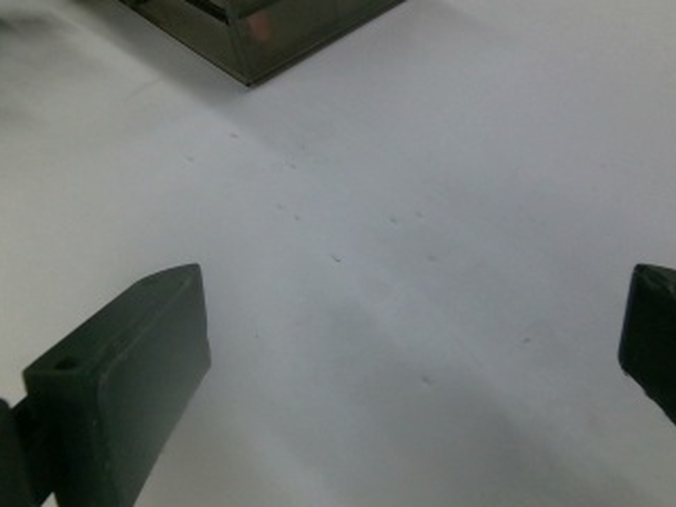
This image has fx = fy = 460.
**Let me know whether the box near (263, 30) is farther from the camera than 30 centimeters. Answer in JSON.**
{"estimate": false}

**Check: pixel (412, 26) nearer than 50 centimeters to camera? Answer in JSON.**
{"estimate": true}

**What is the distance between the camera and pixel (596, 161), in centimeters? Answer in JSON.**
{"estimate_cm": 18.2}

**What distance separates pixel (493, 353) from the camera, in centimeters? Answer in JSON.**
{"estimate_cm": 14.1}

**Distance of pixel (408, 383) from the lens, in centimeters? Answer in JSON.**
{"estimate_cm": 13.9}

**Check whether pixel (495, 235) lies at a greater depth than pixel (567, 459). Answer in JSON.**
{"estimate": true}

